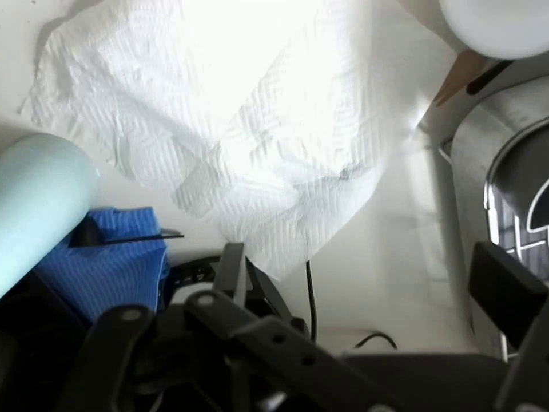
[INFO] the towel located at (299, 143) or the cup located at (8, 223) in front: The cup
[INFO] point-to-point distance pixel (155, 143)–the cup located at (8, 223): 14.5 cm
[INFO] farther of the blue cloth located at (105, 269) and pixel (40, 67): The blue cloth located at (105, 269)
[INFO] pixel (10, 167) camera depth: 35.3 cm
[INFO] distant one of pixel (155, 143), the counter located at (402, 298): The counter located at (402, 298)
[INFO] Euclidean distance pixel (393, 369) to the towel located at (299, 143): 33.0 cm
[INFO] distance to pixel (266, 68) minus distance to pixel (393, 369): 28.0 cm
